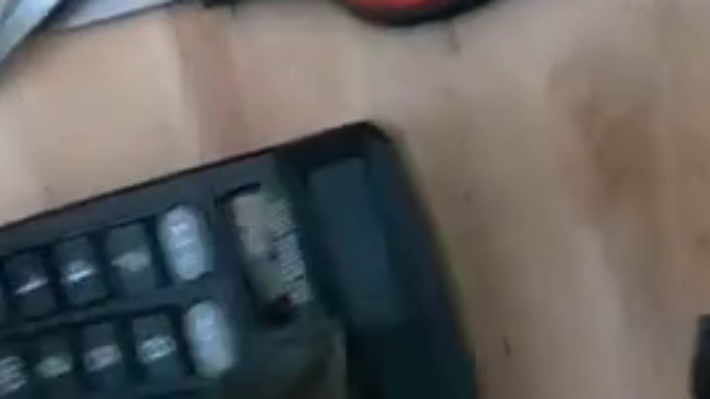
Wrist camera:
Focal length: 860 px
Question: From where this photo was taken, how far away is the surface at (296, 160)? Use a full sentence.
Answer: The camera's distance to the surface at (296, 160) comes out to 18.5 cm.

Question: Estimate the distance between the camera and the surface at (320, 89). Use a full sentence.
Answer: The camera is separated from the surface at (320, 89) by 21.2 cm.

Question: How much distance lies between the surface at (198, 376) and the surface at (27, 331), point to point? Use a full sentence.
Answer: In the real scene, the surface at (198, 376) and the surface at (27, 331) are separated by 5.2 cm, point to point.

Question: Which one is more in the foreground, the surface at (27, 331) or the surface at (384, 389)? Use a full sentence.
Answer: Of the surface at (27, 331) and the surface at (384, 389), the lower depth value goes to the surface at (384, 389).

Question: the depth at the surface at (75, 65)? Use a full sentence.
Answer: The surface at (75, 65) has a depth from the camera of 23.3 cm.

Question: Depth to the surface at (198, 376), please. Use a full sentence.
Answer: The z-distance from the camera to the surface at (198, 376) is 20.4 cm.

